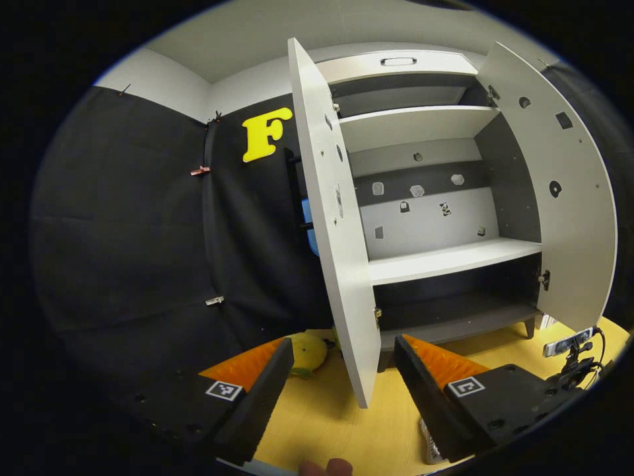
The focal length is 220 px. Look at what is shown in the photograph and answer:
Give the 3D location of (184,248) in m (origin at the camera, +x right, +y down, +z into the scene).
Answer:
(-0.581, 0.052, 0.792)

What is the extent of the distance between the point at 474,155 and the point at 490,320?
627 mm

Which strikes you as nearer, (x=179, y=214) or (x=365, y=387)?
(x=365, y=387)

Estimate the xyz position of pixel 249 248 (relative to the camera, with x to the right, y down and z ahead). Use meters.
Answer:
(-0.315, 0.057, 0.955)

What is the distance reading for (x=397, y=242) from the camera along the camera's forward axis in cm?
68.7

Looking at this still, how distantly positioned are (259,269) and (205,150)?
0.83 m

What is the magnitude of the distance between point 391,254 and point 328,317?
18.23 inches

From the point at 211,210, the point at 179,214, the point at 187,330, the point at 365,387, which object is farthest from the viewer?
the point at 211,210

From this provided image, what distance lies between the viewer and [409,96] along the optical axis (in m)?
0.52

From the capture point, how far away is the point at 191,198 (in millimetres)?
888

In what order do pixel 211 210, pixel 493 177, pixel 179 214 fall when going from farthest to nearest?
1. pixel 211 210
2. pixel 179 214
3. pixel 493 177

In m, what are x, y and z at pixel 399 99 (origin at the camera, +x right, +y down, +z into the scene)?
(0.269, -0.551, 0.542)

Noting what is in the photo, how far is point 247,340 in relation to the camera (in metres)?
0.90

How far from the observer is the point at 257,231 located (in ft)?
3.11

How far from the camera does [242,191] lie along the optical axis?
96.4cm

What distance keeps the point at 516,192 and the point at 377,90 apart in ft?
1.80

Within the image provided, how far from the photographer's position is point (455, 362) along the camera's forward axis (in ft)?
0.27

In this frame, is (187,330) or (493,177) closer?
(493,177)

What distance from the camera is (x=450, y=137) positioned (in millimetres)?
561

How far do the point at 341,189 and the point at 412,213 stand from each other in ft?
1.46

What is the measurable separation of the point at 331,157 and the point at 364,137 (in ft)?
1.20

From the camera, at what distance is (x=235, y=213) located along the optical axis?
945 millimetres

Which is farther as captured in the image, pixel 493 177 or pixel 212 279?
pixel 212 279
